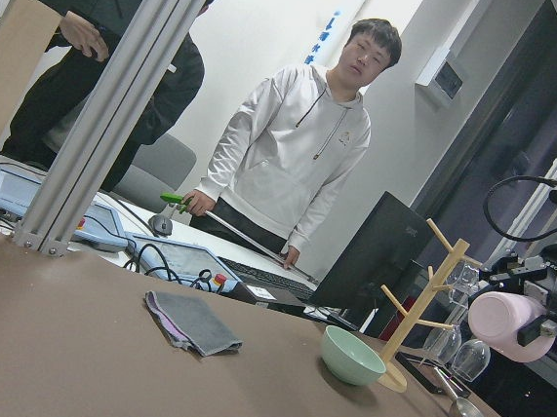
1. What's the z-distance of the pale pink cup at (505, 321) from the camera (meters)?
0.478
2. depth from camera for the spot at (88, 351)
Give it in meters.
0.495
3. Quick one: depth of the spot at (519, 299) (meters)?
0.501
4. Is the spot at (247, 356) nearer to the camera than the spot at (227, 207), or the other way round?
spot at (247, 356)
5. Checking: how far is the spot at (129, 231) from my camera right now (meters)?
1.220
6. Work out how far the spot at (53, 15) is from the camera's viewpoint. Give it in meters.
1.067
7. Could you estimate how far the spot at (97, 10) is from the camera (meters)?
1.116
